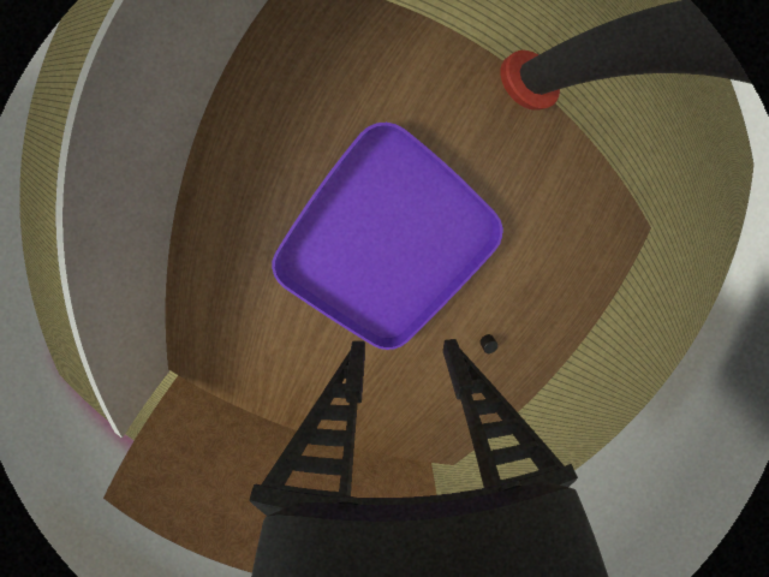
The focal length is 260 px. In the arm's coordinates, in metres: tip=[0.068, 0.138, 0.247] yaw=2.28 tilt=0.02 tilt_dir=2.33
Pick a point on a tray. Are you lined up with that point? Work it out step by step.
Tray: at (386, 238)
Spot straight below the gripper: (385, 231)
Offset right in the picture ~ 0.001 m
Offset up in the picture ~ -0.010 m
Picture right, in the arm's axes = (cos(yaw), sin(yaw)) = (cos(2.28), sin(2.28)) = (-0.651, 0.759)
Picture up, in the arm's axes = (-sin(yaw), cos(yaw)) = (-0.759, -0.651)
Move = offset right * picture right + offset up * picture up = 0.001 * (-0.651, 0.759) + (-0.010) * (-0.759, -0.651) = (0.007, 0.007) m
New position = tip + move = (0.068, 0.138) + (0.007, 0.007) = (0.075, 0.145) m
Length of the move = sqrt(0.007**2 + 0.007**2) = 0.010 m
Lined up (within 0.02 m)? 0.010 < 0.02, so yes
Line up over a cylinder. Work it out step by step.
Cylinder: at (489, 344)
Spot straight below the gripper: (385, 231)
Offset right in the picture ~ 0.169 m
Offset up in the picture ~ -0.175 m
Picture right, in the arm's axes = (cos(yaw), sin(yaw)) = (cos(2.28), sin(2.28)) = (-0.651, 0.759)
Picture up, in the arm's axes = (-sin(yaw), cos(yaw)) = (-0.759, -0.651)
Move = offset right * picture right + offset up * picture up = 0.169 * (-0.651, 0.759) + (-0.175) * (-0.759, -0.651) = (0.023, 0.242) m
New position = tip + move = (0.068, 0.138) + (0.023, 0.242) = (0.091, 0.380) m
Length of the move = sqrt(0.023**2 + 0.242**2) = 0.243 m
Lined up before the move (within 0.02 m)? 0.243 >= 0.02, so no
